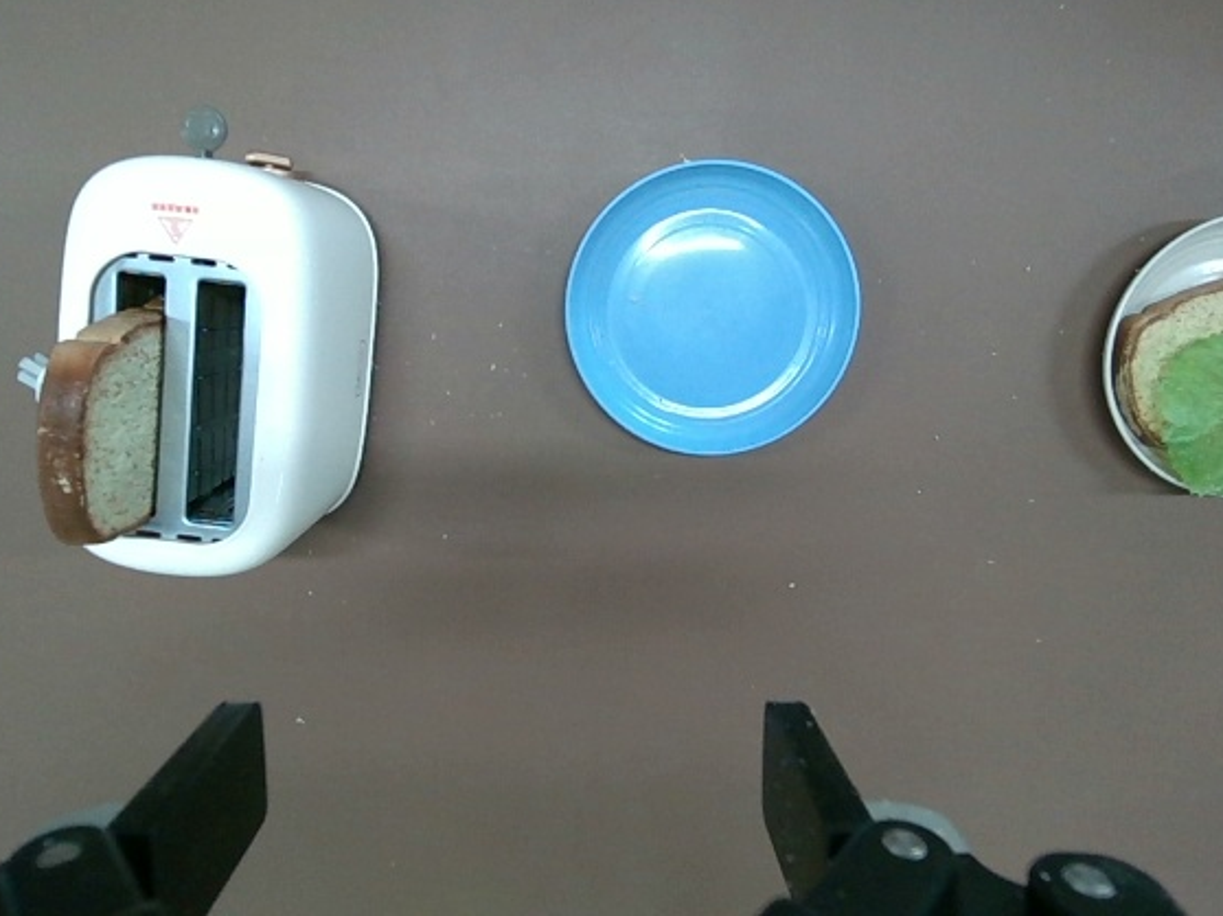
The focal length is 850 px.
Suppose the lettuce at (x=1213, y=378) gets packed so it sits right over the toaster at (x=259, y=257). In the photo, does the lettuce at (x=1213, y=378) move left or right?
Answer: Left.
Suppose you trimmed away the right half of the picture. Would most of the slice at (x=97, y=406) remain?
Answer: Yes.
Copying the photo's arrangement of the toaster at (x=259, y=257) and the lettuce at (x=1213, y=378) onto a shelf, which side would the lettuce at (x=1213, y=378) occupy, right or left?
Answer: Right.
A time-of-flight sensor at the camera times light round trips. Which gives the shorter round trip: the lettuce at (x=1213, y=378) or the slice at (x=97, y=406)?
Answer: The slice.
